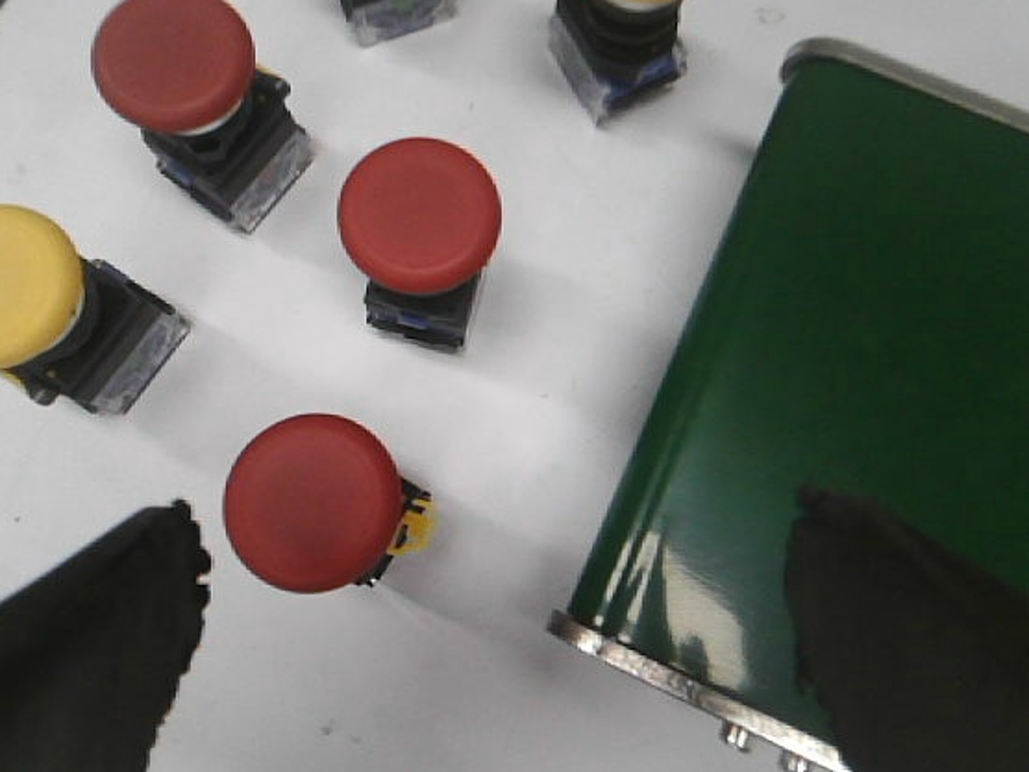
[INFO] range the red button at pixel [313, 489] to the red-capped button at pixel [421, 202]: 6.9 centimetres
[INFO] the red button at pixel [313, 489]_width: 3.8 centimetres
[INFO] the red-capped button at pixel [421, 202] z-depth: 21.0 centimetres
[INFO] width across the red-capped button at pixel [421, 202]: 3.7 centimetres
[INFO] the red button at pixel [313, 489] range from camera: 19.7 centimetres
